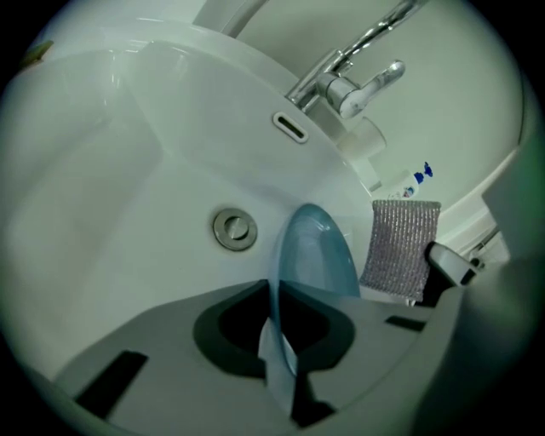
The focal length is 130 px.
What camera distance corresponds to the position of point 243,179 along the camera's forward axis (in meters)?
0.191

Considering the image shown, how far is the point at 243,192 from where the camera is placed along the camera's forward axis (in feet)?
0.659

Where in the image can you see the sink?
(110,212)

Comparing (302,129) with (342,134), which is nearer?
(302,129)

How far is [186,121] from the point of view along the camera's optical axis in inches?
4.86

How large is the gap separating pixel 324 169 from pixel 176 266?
0.792ft

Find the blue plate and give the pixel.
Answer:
(316, 255)

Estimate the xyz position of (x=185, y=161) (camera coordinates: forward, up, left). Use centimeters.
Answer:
(15.6, 8.2, 12.5)

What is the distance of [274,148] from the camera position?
0.540 ft

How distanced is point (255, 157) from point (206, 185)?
0.081 meters

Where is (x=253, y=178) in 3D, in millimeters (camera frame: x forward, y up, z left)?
(192, 62, 28)

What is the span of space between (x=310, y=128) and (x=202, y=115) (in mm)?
141

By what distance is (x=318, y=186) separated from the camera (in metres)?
0.212

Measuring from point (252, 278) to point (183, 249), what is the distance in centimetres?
9.4

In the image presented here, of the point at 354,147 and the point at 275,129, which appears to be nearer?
the point at 275,129

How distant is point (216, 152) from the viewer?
16.0cm

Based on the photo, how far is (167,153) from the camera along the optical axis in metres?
0.141

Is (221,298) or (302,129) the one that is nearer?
(221,298)

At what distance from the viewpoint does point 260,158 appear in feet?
0.567
